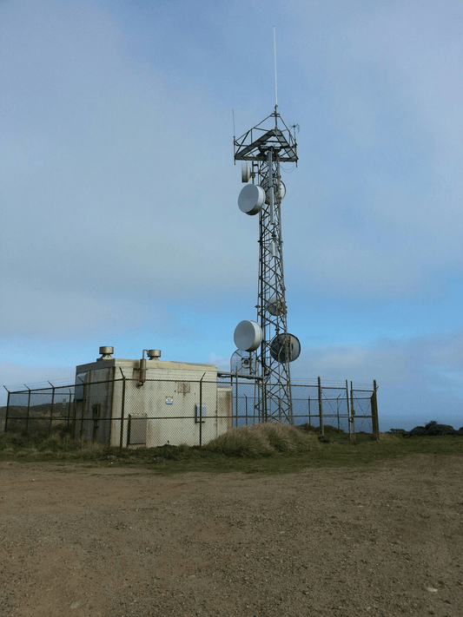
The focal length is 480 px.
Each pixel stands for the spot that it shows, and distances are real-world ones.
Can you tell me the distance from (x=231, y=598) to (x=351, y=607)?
1.03 metres

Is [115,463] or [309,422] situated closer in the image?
[115,463]

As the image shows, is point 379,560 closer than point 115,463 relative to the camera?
Yes

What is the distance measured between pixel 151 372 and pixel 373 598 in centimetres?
1470

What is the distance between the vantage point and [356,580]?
4.55m

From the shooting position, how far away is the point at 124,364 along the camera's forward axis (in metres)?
17.4

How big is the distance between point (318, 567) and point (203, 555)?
126cm

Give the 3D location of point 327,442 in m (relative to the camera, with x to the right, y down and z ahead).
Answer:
(3.88, 5.44, 19.50)

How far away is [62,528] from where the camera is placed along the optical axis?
20.2 ft

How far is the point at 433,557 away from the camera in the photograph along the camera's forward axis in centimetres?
515

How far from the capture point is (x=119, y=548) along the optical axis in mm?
5492

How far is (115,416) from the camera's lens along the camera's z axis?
16.9m

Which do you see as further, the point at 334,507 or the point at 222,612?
the point at 334,507

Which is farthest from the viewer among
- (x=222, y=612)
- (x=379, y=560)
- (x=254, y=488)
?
(x=254, y=488)

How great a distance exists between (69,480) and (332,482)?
5.49 meters

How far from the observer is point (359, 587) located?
4406mm

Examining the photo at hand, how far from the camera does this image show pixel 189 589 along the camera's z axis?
442 cm

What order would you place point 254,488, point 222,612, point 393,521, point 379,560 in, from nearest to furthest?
point 222,612
point 379,560
point 393,521
point 254,488

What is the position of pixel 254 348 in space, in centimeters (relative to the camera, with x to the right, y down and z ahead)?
(101, 179, 2150)

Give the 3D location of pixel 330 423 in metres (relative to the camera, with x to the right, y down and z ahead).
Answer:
(4.40, 5.13, 21.30)

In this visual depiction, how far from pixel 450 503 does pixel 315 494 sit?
2115mm

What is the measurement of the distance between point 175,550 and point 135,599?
4.10ft

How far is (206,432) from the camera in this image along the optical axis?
758 inches
